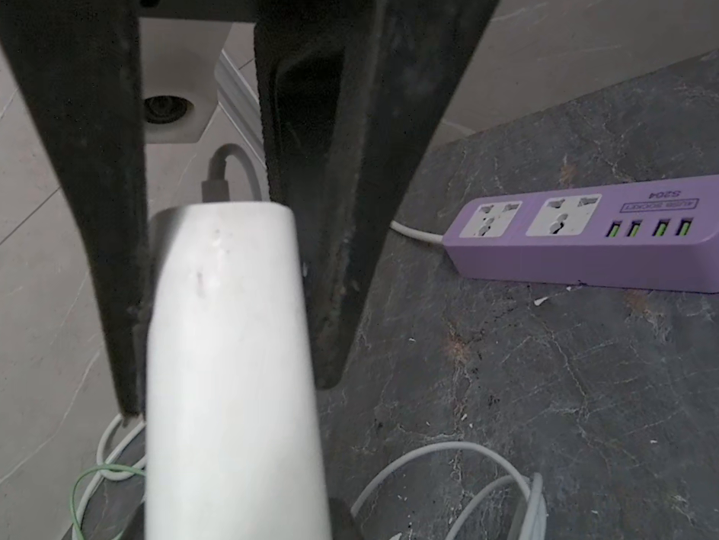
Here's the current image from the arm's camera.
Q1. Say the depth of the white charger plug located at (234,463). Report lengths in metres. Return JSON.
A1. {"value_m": 0.068}

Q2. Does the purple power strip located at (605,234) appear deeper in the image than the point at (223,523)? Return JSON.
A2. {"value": true}

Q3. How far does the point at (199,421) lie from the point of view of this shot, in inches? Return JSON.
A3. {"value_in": 2.7}

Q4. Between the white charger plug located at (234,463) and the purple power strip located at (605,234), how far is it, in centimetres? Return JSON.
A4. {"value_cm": 29.3}

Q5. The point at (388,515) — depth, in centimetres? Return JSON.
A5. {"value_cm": 29.4}

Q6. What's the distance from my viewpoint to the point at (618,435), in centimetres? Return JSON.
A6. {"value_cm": 26.9}

